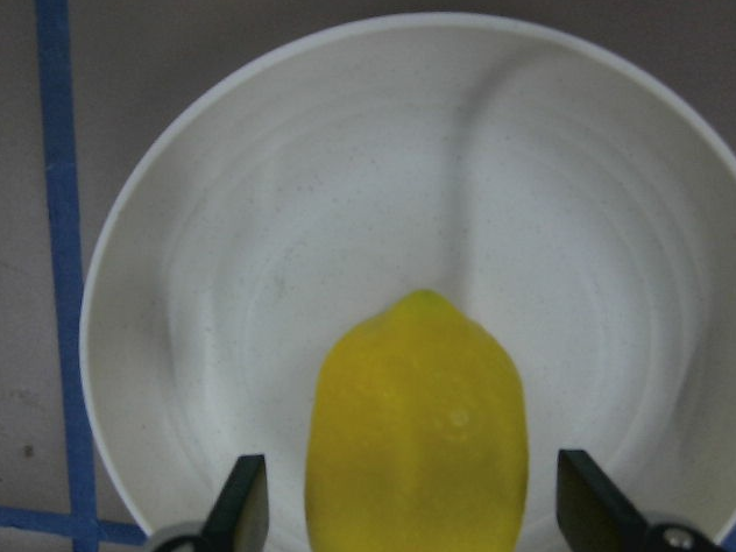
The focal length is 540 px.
The scene depth at the lemon at x=416, y=427 is 11.8 centimetres.
Of the pair the spot at pixel x=126, y=462 and the spot at pixel x=309, y=472, the one farther out is the spot at pixel x=126, y=462.
The estimated depth of the spot at pixel x=394, y=328 from the camera is 13.2 centimetres.
